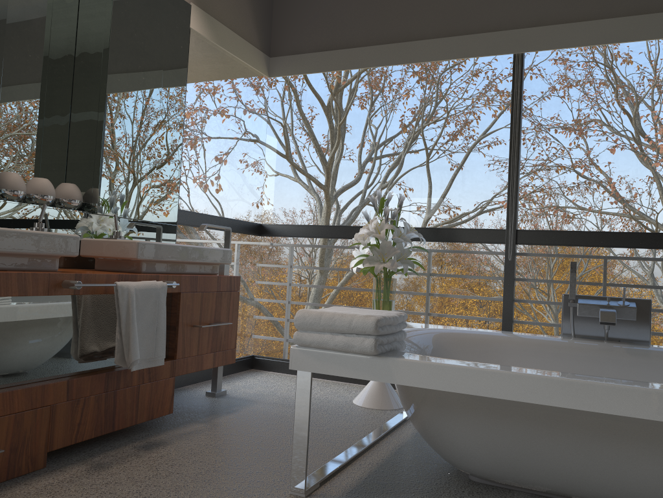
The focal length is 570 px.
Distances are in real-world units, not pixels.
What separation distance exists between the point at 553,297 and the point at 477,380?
3319 cm

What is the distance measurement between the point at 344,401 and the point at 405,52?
231cm

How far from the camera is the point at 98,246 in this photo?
2.65 metres

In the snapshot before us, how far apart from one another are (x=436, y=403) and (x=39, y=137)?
2.23 meters

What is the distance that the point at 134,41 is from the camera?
3024 mm

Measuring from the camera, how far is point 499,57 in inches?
234

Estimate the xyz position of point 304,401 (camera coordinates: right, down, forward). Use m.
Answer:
(-0.09, 0.54, 1.97)

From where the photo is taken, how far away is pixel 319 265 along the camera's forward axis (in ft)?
57.2

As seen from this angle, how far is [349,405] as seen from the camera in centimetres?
330

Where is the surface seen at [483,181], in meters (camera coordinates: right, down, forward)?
(1.47, -0.60, 5.55)

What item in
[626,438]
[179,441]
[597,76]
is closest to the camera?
[626,438]

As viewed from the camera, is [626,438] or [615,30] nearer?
[626,438]

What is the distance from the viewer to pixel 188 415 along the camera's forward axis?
9.51 feet

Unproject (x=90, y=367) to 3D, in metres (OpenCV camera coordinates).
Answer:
(-0.97, 0.50, 2.32)

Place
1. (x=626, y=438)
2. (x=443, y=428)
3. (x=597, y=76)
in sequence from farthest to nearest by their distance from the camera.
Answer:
(x=597, y=76), (x=443, y=428), (x=626, y=438)

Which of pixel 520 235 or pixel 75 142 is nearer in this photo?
pixel 75 142

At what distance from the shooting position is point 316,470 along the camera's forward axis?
2.16 m

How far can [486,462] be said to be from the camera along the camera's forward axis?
2.04 m

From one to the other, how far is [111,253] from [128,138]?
72 centimetres

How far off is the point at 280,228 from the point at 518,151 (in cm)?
175

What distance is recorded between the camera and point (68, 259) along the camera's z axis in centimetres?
271

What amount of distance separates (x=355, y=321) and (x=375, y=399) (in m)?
1.54

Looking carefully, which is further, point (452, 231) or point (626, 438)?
point (452, 231)
